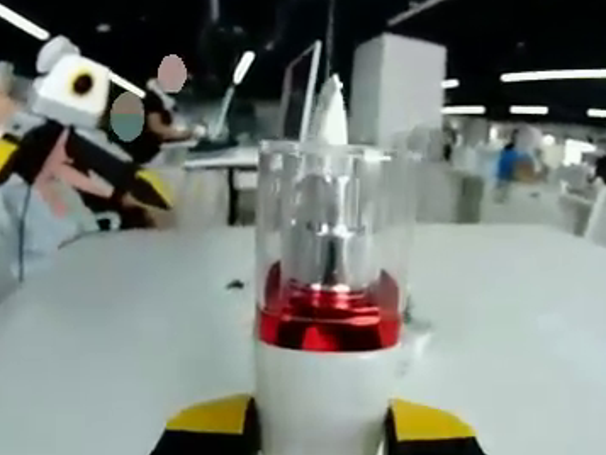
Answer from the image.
Input: closer to camera: the white pump bottle at pixel (326, 398) or pixel (68, 270)?
Output: Closer: the white pump bottle at pixel (326, 398)
Input: For this image, is the camera closer to pixel (68, 112) or not, when compared with pixel (226, 270)?
Output: yes
Input: What's the camera-distance offset of pixel (567, 260) beyond pixel (157, 326)? Round it.
Output: Approximately 26 cm.
